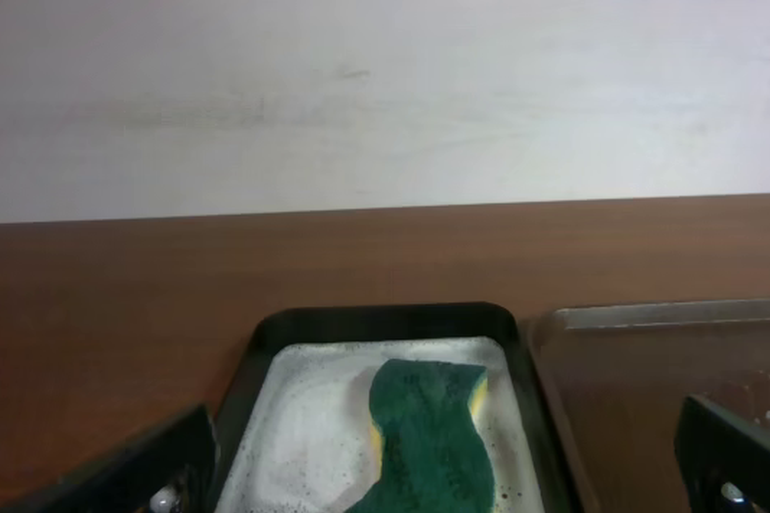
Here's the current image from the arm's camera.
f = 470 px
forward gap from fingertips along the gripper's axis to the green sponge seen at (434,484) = 0.09 m
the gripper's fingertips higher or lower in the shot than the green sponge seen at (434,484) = higher
